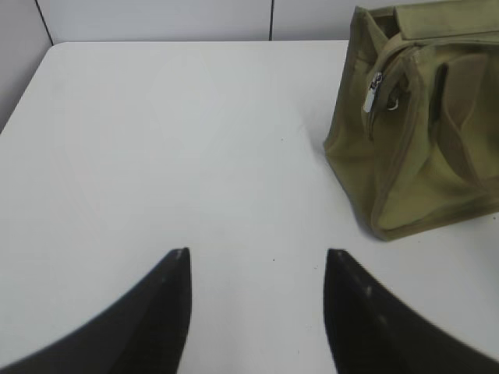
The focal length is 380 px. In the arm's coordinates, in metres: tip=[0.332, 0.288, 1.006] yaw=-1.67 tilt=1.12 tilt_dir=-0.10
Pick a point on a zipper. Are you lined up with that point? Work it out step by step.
Zipper: pixel (370, 100)
Spot straight below the gripper: below the picture
Gap right in the picture ≈ 0.111 m
Gap up in the picture ≈ 0.241 m
Picture right, in the arm's axes = (cos(yaw), sin(yaw)) = (cos(-1.67), sin(-1.67)) = (-0.099, -0.995)
Picture up, in the arm's axes = (-sin(yaw), cos(yaw)) = (0.995, -0.099)
Move = gap right × picture right + gap up × picture up = 0.111 × (-0.099, -0.995) + 0.241 × (0.995, -0.099) = (0.229, -0.134) m
Target = tip + move = (0.332, 0.288) + (0.229, -0.134) = (0.561, 0.154) m
Length of the move = √(0.229² + (-0.134)²) = 0.265 m
Lined up (within 0.02 m)? 0.265 ≥ 0.02, so no
